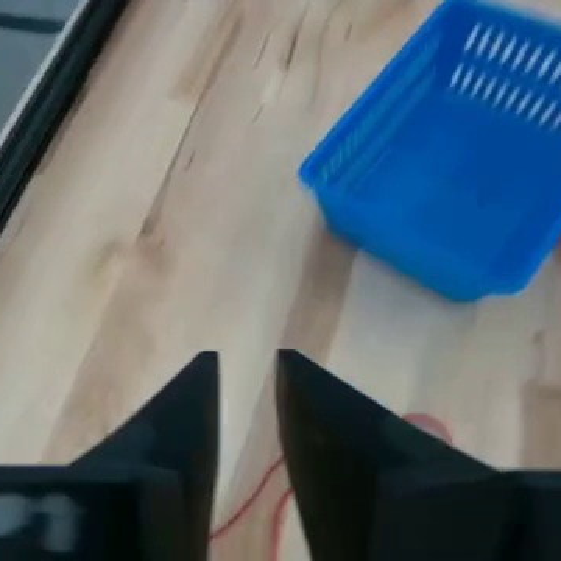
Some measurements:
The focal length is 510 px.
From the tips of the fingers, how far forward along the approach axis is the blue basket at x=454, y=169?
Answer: Moving straight along its axis, the tool tip reaches the level of the blue basket at x=454, y=169 after 20.9 cm.
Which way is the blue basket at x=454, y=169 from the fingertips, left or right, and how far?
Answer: For the fingers to line up with the blue basket at x=454, y=169, the hand should shift 13.7 cm right.
